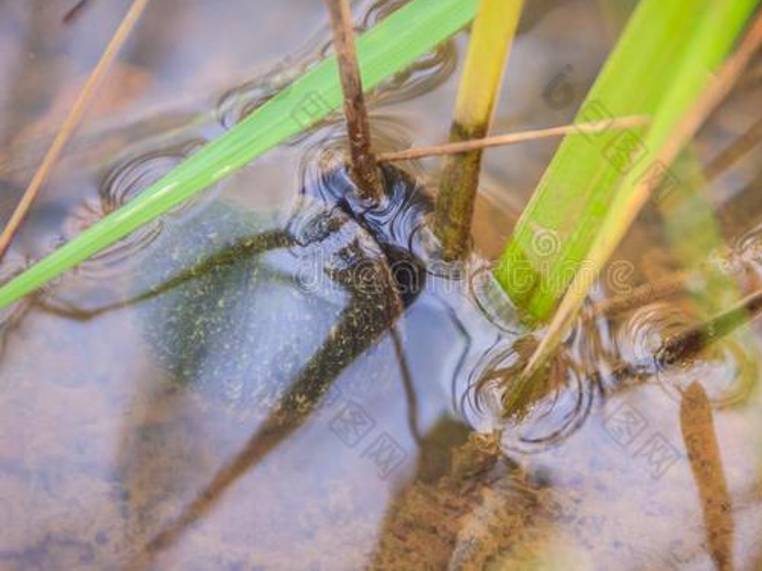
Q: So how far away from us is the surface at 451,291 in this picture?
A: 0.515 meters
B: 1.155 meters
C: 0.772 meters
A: A
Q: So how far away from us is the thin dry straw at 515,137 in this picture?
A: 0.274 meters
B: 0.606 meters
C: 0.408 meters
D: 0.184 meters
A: C
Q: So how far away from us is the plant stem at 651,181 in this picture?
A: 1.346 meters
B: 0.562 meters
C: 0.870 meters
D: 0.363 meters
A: D
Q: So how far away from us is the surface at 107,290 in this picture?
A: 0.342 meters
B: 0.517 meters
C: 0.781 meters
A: B
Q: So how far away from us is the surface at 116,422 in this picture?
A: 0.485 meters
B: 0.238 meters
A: A
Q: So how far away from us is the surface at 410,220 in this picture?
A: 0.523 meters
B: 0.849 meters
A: A
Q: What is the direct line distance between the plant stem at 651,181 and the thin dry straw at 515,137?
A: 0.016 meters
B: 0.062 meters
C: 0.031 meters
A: B
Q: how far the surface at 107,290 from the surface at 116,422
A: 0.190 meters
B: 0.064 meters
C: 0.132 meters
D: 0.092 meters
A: B
